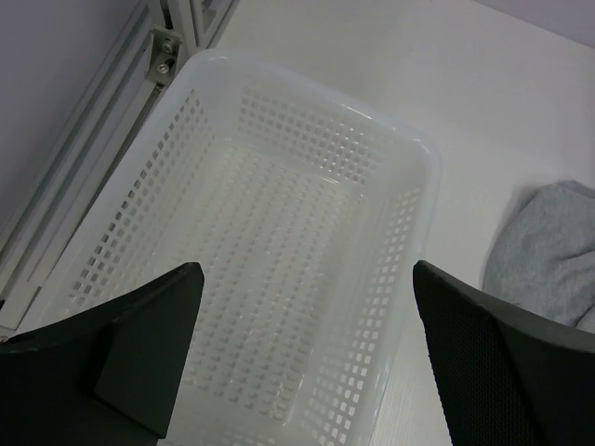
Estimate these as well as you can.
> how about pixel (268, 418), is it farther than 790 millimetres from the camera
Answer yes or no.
No.
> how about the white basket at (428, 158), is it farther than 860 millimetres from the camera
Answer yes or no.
No.
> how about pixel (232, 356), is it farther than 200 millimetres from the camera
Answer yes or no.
Yes.
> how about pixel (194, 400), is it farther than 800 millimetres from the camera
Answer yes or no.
No.
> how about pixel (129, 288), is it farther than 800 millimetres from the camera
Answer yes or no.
No.
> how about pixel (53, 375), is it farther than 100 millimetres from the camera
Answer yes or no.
No.
